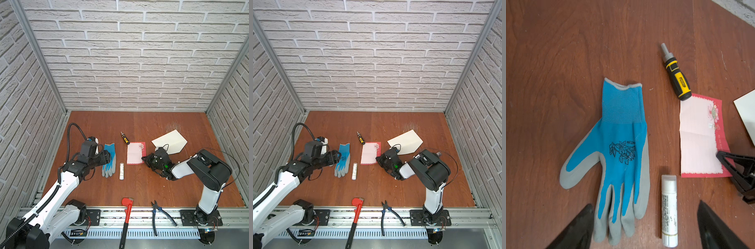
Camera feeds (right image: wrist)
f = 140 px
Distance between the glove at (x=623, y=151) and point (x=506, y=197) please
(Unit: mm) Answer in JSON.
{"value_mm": 149}
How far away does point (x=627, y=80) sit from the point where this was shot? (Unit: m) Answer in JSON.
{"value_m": 0.263}
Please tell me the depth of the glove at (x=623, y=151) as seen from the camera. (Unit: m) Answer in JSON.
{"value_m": 0.223}
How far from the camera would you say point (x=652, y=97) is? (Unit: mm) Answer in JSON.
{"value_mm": 271}
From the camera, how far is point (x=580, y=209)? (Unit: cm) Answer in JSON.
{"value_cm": 19.8}
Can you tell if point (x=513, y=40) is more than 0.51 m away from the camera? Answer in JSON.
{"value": false}
